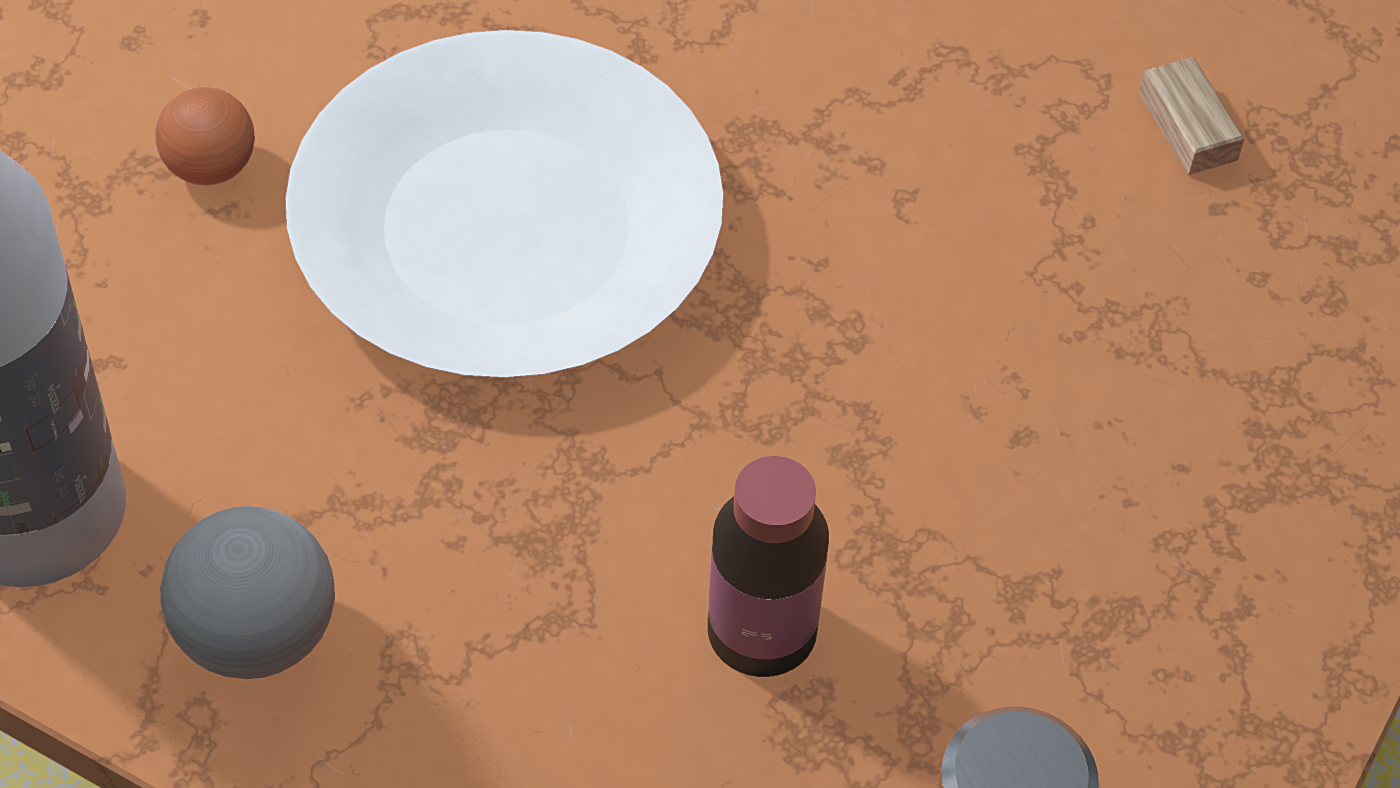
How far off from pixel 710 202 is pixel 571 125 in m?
0.084

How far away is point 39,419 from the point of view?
1.037m

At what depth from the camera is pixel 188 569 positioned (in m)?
1.060

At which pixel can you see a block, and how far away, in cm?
[1191,115], 125.1 cm

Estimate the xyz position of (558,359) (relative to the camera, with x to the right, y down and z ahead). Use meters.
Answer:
(-0.059, -0.014, 1.163)

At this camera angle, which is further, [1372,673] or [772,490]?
[1372,673]

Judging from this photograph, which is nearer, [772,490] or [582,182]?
[772,490]

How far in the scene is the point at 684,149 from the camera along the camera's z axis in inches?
48.42

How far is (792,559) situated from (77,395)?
10.82 inches

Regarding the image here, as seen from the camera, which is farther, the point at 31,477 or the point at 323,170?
the point at 323,170

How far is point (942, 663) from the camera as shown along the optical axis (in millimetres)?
1114

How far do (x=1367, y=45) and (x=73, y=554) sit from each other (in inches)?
24.79

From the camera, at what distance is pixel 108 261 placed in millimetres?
1212

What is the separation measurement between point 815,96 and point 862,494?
212mm

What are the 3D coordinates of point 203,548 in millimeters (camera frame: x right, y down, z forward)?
(-188, 58, 1061)

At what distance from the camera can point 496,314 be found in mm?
1197

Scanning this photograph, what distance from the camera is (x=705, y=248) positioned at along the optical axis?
3.920 ft

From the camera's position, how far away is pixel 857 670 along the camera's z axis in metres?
1.112
